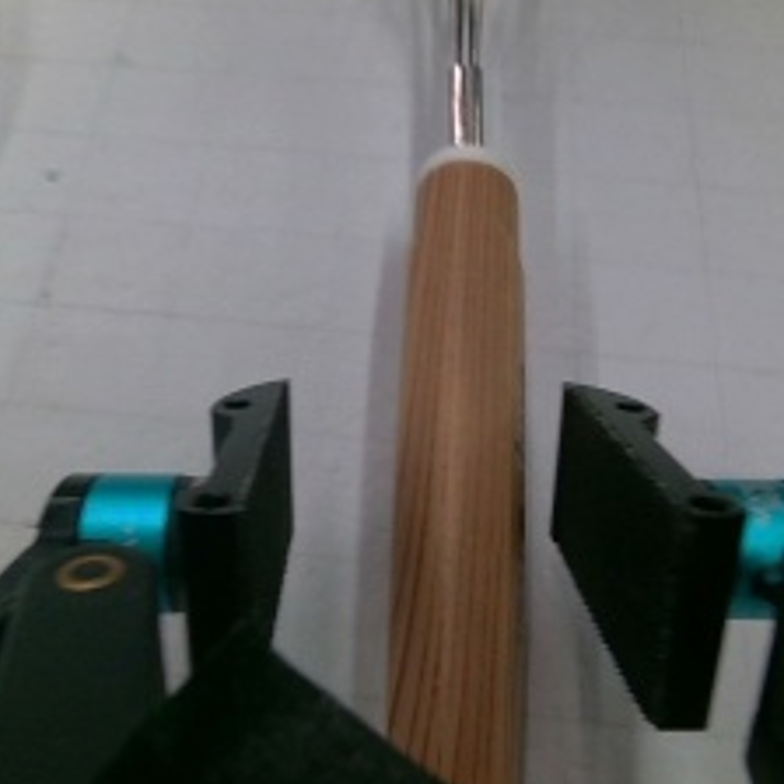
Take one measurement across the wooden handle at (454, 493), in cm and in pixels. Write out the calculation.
True size ≈ 1.7 cm
Endpoints: (397, 493), (523, 493)
Size in the image = 523 - 397 = 126 px
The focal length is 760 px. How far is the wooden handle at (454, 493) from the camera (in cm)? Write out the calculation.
Distance from the camera = focal length * true size / size in the image = 760 * 1.7 / 126 = 10.3 cm
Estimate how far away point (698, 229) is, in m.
0.143
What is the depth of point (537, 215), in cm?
14.4
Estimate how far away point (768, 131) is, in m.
0.153
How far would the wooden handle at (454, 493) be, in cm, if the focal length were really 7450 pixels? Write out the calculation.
Distance from the camera = focal length * true size / size in the image = 7450 * 1.7 / 126 = 100.5 cm
